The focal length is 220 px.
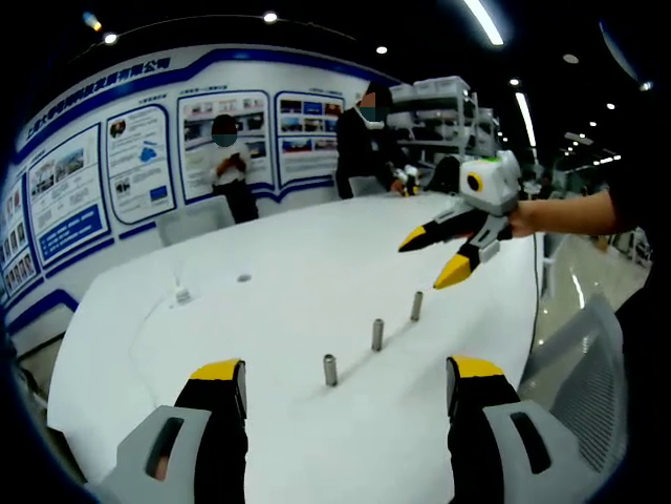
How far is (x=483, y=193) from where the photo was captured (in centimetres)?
23.2

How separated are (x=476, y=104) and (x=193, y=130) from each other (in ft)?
9.730

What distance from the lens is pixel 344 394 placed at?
0.251 meters

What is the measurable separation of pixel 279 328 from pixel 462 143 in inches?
84.92

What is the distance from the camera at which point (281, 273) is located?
1.812 ft

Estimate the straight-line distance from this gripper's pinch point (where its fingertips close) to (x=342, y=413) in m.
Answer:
0.172

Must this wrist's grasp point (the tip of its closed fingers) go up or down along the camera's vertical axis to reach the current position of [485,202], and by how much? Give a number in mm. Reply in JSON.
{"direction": "up", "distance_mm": 130}

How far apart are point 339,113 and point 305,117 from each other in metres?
0.483

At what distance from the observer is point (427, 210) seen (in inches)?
43.43

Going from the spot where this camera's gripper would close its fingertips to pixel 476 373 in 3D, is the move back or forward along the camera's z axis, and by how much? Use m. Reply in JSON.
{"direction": "back", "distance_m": 0.037}

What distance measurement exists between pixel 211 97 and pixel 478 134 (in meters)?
3.123

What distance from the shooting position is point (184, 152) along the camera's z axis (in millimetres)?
1464

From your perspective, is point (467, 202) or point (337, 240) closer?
point (467, 202)

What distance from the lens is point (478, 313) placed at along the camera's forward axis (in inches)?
14.51

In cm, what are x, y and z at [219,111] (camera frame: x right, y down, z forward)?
(-114.5, -136.2, 152.3)

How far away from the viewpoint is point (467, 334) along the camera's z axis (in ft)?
1.067

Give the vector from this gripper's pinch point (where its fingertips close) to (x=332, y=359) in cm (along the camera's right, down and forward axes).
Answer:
(-1.4, 6.2, 12.8)

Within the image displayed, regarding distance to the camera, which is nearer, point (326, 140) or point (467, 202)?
point (467, 202)

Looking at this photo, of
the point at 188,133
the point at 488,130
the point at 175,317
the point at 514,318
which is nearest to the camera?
the point at 514,318

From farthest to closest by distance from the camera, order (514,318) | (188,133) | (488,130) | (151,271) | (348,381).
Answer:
(488,130) → (188,133) → (151,271) → (514,318) → (348,381)

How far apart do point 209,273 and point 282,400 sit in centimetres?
46.5

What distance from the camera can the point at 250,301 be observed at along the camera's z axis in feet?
1.452

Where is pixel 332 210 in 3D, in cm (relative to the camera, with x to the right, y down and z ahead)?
(-4.7, -24.6, 115.3)

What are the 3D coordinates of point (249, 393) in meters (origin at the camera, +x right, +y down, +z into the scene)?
(-0.128, 0.187, 0.246)

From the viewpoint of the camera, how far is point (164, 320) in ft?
1.190

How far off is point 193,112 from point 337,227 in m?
1.850

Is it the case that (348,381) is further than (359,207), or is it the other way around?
(359,207)
